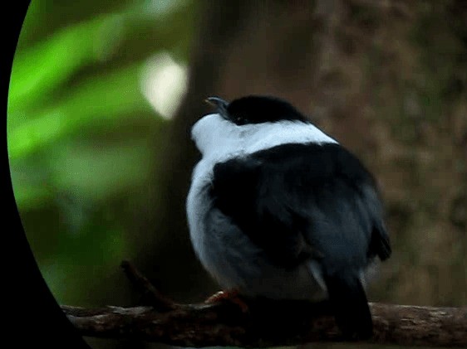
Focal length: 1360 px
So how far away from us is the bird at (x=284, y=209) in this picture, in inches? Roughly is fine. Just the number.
18

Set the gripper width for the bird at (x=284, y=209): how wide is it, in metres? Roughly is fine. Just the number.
0.06

